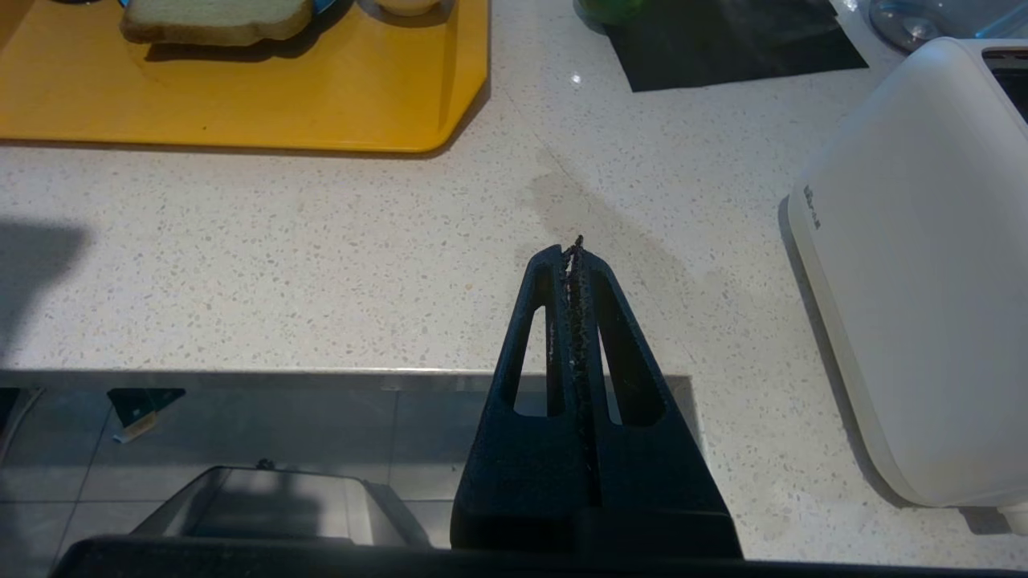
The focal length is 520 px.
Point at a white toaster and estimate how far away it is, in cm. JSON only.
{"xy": [923, 282], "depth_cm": 26.8}
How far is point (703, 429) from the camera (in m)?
0.327
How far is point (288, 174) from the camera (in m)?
0.390
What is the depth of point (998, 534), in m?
0.313
